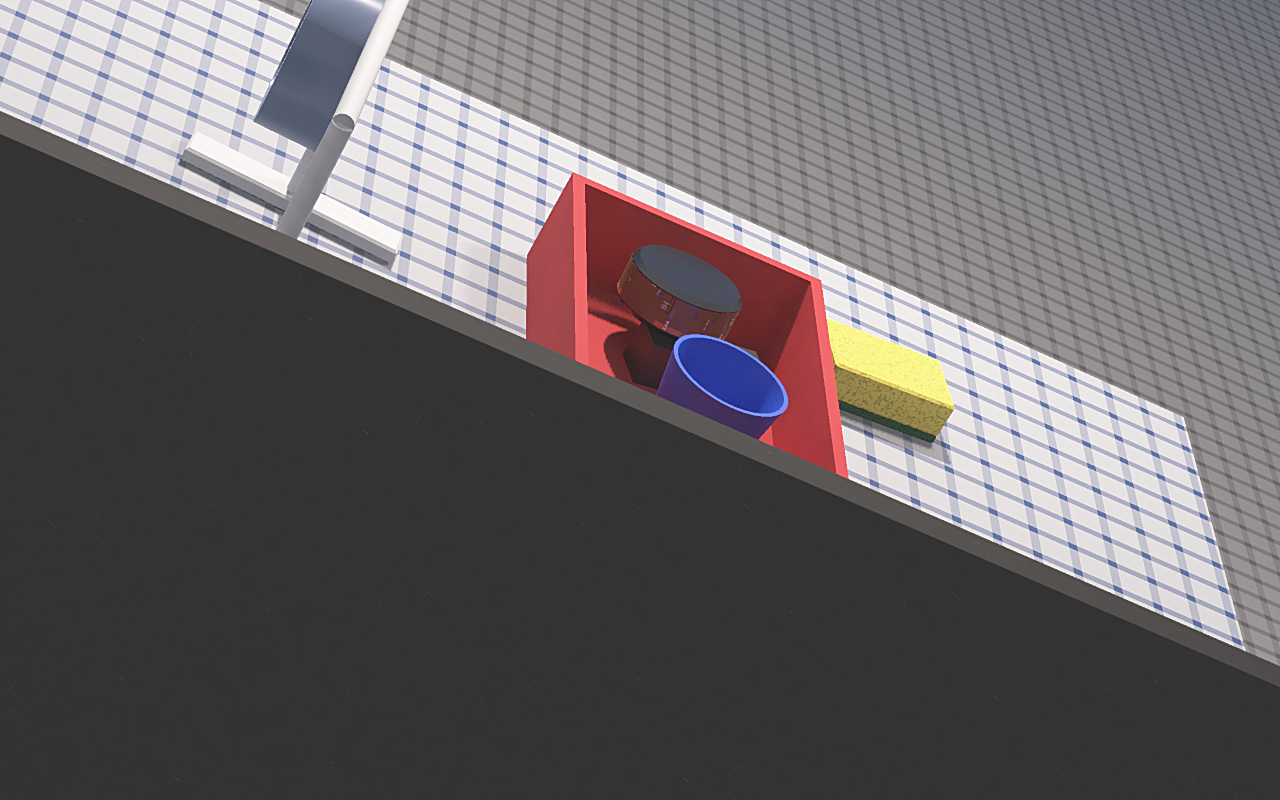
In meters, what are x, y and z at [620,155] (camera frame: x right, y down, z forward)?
(-0.026, -0.332, 4.681)

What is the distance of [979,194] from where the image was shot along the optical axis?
517.0 centimetres

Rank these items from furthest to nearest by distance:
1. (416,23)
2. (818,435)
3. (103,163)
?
(416,23)
(818,435)
(103,163)

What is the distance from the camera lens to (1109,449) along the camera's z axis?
267.6cm

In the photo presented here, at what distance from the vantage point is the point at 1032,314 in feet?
16.094

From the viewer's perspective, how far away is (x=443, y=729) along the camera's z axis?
168.2 cm

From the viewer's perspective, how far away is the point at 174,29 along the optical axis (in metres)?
2.498

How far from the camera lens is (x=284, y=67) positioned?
7.144 feet

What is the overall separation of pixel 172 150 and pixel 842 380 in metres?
0.512

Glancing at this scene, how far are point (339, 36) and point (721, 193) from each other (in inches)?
101.39

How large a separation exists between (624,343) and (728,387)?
125 mm

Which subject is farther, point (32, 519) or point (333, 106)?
point (333, 106)

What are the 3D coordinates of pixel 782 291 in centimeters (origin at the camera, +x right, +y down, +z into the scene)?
(10.3, -7.8, 248.4)

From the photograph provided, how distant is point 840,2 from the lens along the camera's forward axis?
218.20 inches

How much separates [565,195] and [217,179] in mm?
250

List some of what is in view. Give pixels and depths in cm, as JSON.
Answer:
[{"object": "can", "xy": [678, 293], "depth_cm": 237.3}]

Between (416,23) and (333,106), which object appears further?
(416,23)

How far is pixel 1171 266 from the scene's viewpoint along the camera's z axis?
17.396 ft
